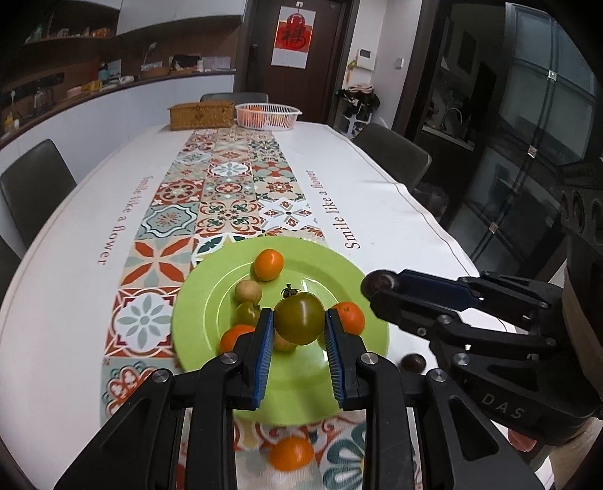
Q: Depth estimate for pixel (356, 77), please. Use m.
A: about 1.663 m
Q: Depth ordering question: pixel (180, 141) in front of pixel (149, 236) relative to the camera? Write 1 for yes and 0 for no.
A: 0
Q: Next: depth of pixel (354, 152) minus depth of pixel (299, 359). Use m.
A: about 0.504 m
Q: nearer the camera? pixel (392, 123) or pixel (123, 149)
A: pixel (123, 149)
